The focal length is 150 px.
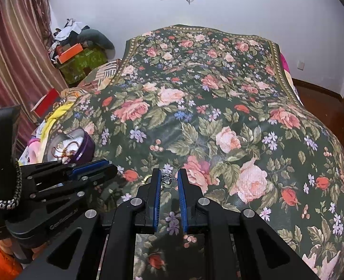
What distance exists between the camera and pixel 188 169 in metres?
0.183

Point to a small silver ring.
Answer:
(165, 177)

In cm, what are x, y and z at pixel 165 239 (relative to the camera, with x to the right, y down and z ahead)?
(-0.6, 10.8, 13.2)

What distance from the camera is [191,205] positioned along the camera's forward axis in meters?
0.078

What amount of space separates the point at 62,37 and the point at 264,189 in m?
1.837

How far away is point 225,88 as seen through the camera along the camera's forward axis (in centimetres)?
32.6

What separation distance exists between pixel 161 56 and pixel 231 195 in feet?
1.891

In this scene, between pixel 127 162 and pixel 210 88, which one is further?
pixel 210 88

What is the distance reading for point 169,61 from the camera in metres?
0.523

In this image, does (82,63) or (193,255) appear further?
(82,63)

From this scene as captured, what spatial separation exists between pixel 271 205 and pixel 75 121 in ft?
1.241

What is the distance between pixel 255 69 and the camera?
46.3 centimetres

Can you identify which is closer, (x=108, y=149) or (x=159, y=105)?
(x=108, y=149)

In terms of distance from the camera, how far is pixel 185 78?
342mm

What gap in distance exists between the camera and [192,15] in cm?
95.6

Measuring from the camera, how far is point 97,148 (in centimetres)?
23.4

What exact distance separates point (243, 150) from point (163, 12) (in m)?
1.452

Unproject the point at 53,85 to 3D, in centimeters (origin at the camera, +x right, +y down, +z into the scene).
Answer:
(-139.6, -64.5, 122.3)
